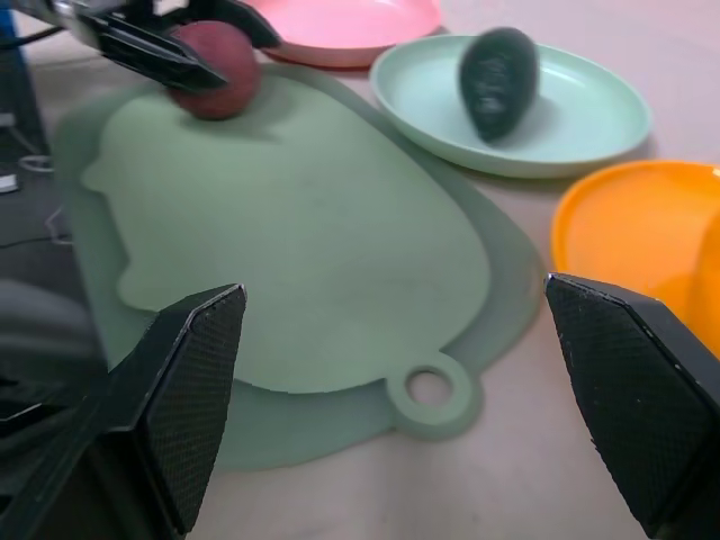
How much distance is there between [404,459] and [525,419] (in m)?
0.051

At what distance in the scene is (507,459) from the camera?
15.9cm

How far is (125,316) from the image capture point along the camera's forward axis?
194 mm

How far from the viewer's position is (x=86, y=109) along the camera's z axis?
313 mm

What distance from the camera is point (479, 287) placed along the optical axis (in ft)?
0.698

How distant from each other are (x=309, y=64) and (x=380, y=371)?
278mm

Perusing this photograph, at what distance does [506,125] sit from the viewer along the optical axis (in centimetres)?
27.5

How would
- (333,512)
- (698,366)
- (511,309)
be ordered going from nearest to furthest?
1. (698,366)
2. (333,512)
3. (511,309)

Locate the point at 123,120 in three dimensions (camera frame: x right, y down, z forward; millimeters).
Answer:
(-158, -102, 302)

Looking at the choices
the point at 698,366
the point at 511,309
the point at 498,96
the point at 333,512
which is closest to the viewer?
the point at 698,366

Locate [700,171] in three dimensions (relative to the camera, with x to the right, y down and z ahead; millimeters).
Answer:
(201, -57, 255)

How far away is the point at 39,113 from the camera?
31.2 centimetres

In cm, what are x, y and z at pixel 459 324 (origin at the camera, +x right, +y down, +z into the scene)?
(4.7, 2.5, 19.7)

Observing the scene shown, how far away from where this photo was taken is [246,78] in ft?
0.941

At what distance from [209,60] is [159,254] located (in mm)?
132

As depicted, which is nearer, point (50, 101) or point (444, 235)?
point (444, 235)

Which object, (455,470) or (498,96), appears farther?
(498,96)

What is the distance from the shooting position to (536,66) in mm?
289

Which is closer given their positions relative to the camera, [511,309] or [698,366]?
[698,366]

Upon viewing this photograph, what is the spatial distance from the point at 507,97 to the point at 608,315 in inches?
9.22

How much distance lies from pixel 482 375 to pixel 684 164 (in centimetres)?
18.9

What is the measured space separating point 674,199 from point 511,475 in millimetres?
192

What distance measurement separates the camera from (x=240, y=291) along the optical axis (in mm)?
100
